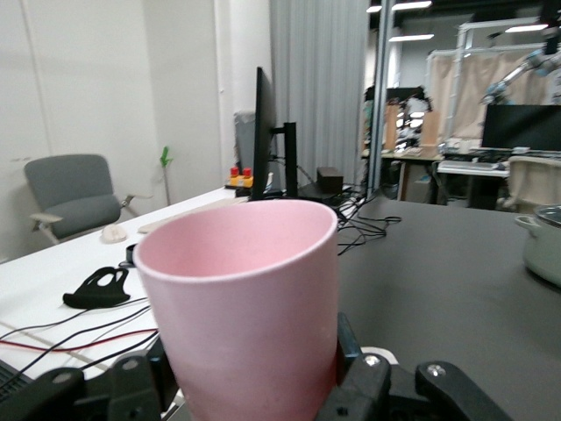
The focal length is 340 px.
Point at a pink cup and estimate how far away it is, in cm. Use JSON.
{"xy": [240, 281], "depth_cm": 8.5}
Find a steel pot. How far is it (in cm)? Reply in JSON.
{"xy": [542, 260], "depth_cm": 72.9}
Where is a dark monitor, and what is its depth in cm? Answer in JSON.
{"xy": [532, 126], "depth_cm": 243.1}
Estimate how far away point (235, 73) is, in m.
2.264
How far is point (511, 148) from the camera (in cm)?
249.7
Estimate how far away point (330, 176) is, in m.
1.325
